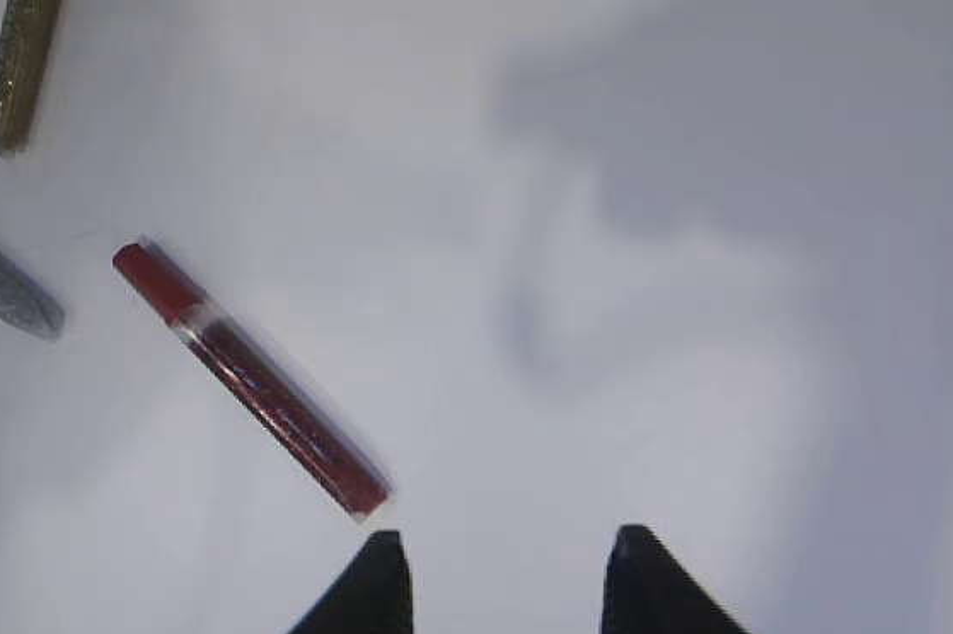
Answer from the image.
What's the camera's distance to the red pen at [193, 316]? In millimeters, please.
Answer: approx. 300 mm
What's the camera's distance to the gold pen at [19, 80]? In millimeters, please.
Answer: approx. 305 mm
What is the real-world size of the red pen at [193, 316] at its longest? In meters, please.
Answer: approx. 0.130 m
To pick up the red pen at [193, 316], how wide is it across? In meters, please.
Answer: approx. 0.017 m
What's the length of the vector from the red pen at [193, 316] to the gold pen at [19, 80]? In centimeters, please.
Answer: approx. 10.7 cm
